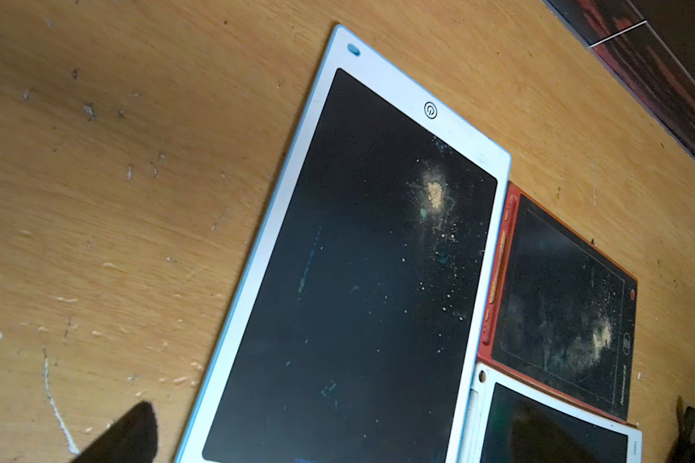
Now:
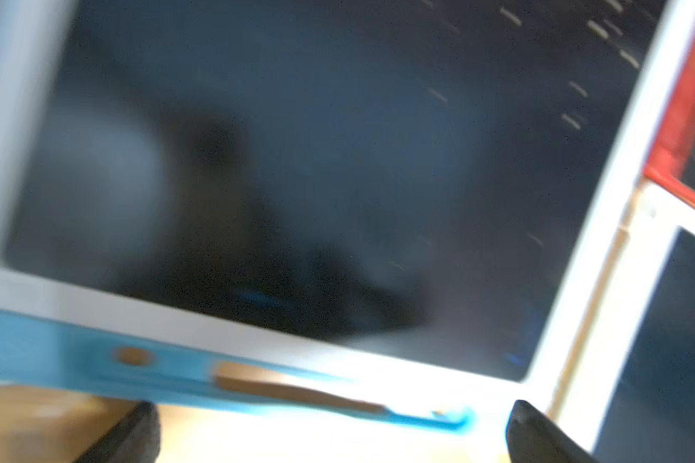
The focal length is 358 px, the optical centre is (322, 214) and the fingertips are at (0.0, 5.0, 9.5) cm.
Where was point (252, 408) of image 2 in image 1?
out of view
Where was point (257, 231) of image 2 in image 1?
[304, 426]
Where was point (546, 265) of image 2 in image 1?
[438, 427]
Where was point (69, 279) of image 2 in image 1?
[227, 462]
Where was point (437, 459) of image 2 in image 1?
out of view
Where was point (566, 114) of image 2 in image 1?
[434, 346]
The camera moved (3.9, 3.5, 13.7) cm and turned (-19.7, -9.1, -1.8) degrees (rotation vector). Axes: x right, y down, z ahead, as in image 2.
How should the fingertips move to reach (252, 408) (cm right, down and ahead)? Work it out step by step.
Same point in image 1: out of view, so can't triangulate
Depth ≈ 10.3 cm
Right of the camera ≈ -2.0 cm
Down from the camera ≈ 5.2 cm
Offset = (right, down, depth) − fingertips = (-2.0, 5.2, 10.3) − (0.0, 5.0, 9.5) = (-2.0, 0.2, 0.8) cm
If I closed now, would that point be between the fingertips? maybe
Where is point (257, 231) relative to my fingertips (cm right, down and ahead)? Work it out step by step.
Same point in image 1: (304, 426)
Lens distortion: small
Without the rotation = (304, 426) rotated by (19.7, 9.1, 1.8) degrees = (356, 284)
Disparity in x = 356 − 257 = 99 px
Pixels from centre = 356 − 322 = 34 px
Depth = (focal length × move right − pixels from centre × move ahead) ÷ disparity = (358 × 3.9 − 34 × 13.7) ÷ 99 = (1396.2 − 465.8) ÷ 99 = 930.4 ÷ 99 = 9.4 cm
Right of the camera = (x − centre x) × depth ÷ focal length = (257 − 322) × 9.4 ÷ 358 = -1.7 cm
Down from the camera = (y − centre y) × depth ÷ focal length = (231 − 214) × 9.4 ÷ 358 = 0.4 cm
Offset = (right, down, depth) − fingertips = (-1.7, 0.4, 9.4) − (0.0, 5.0, 9.5) = (-1.7, -4.6, -0.1) cm
If I closed now, would that point be between the fingertips? no
